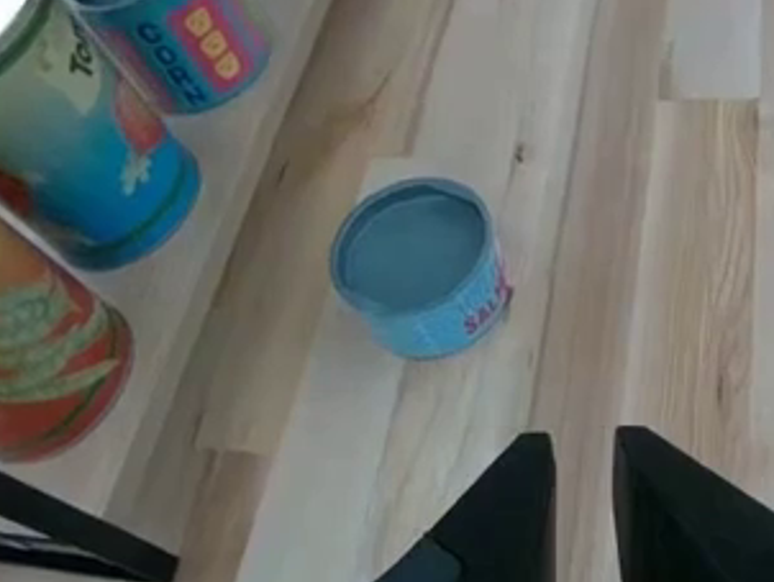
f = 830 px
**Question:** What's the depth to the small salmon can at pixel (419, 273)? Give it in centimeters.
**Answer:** 32.3 cm

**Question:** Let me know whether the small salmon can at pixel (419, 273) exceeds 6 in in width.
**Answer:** No

